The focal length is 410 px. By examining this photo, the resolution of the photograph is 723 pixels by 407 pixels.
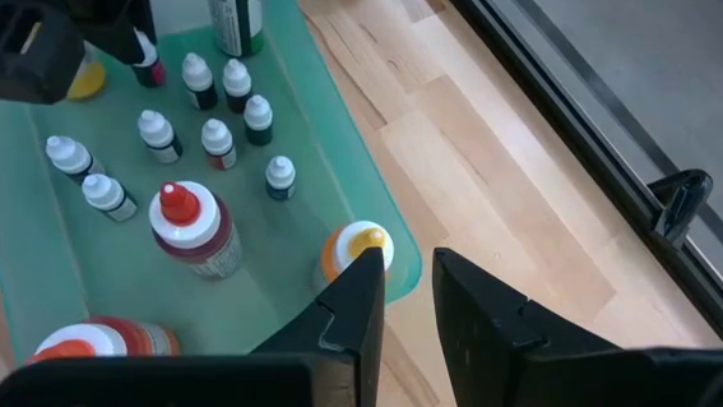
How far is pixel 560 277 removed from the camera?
309mm

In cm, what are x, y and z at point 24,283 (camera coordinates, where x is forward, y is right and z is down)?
(24.5, -19.4, 4.6)

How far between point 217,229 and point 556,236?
0.832 ft

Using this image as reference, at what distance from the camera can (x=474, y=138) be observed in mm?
333

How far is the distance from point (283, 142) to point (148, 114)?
0.089 m

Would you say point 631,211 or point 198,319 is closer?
point 198,319

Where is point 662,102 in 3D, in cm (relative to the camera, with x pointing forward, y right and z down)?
(157.4, 118.4, -39.6)

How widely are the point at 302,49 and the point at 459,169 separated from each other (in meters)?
0.154

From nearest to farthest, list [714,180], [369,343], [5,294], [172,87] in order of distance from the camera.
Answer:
[369,343], [5,294], [172,87], [714,180]

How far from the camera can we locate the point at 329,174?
0.985ft

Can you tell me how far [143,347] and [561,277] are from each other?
27.6cm

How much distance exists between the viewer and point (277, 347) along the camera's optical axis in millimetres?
62

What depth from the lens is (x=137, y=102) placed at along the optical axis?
291mm

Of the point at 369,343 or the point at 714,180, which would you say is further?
the point at 714,180

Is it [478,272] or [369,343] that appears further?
[478,272]

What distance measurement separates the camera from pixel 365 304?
75mm

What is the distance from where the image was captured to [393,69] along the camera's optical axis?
0.340 meters

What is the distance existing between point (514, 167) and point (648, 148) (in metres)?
1.499

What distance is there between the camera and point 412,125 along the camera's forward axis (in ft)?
1.071

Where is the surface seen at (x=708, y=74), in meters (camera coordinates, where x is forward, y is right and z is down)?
(1.670, 1.457, -0.541)

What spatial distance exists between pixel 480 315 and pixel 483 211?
249mm

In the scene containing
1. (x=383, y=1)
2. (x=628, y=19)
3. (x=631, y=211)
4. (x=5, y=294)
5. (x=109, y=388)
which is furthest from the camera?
(x=628, y=19)

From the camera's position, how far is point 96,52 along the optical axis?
0.974ft
